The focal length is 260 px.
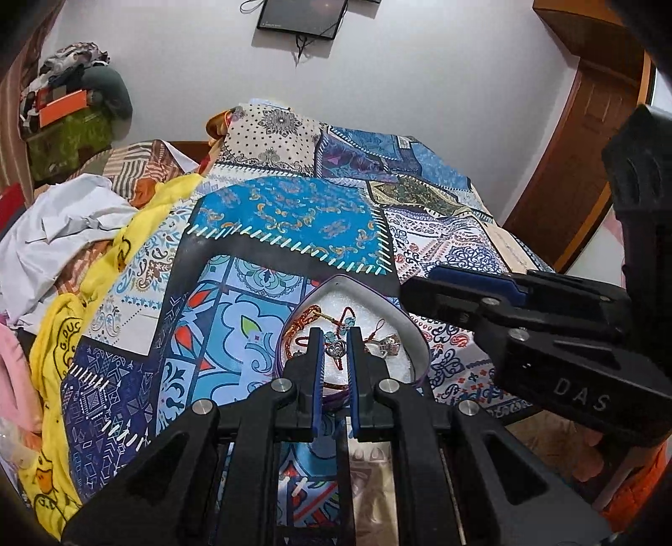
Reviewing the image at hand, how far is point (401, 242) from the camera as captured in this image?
0.31 m

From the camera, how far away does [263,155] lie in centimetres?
49.2

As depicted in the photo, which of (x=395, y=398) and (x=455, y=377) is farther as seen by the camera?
(x=455, y=377)

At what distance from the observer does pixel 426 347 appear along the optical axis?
0.522 ft

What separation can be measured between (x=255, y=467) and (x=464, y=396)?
0.466ft

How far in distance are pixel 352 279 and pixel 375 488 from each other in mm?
145

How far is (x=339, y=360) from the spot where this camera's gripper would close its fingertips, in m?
0.03

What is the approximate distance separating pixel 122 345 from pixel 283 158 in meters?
0.46

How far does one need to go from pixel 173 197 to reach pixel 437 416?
447 millimetres

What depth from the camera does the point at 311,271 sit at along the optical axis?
0.756ft

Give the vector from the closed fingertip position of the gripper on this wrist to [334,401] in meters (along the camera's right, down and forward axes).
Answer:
(-0.001, 0.040, 0.004)

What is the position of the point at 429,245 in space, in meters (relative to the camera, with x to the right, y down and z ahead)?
(0.123, -0.033, 0.325)

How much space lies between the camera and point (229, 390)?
139 millimetres

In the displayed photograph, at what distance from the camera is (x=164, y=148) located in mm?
657

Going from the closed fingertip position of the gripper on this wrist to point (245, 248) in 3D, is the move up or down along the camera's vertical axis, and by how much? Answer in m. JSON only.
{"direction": "up", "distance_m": 0.054}

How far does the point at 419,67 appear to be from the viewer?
3.533ft

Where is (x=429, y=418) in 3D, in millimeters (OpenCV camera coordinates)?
(27, 42, 61)

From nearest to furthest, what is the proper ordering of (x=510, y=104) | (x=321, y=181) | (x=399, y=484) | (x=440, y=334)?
(x=399, y=484) < (x=440, y=334) < (x=321, y=181) < (x=510, y=104)

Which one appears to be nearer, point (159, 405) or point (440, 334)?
point (159, 405)

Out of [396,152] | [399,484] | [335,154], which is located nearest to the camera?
[399,484]

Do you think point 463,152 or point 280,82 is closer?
point 280,82

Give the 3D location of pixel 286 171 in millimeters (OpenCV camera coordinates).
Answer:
(-103, -204, 495)

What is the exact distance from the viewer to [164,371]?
136 mm

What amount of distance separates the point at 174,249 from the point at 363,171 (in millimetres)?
541

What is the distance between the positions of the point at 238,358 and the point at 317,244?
0.470 feet

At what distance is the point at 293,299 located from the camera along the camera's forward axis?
206mm

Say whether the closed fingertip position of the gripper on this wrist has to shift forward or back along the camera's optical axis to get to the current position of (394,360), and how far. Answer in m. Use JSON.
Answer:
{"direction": "forward", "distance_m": 0.029}
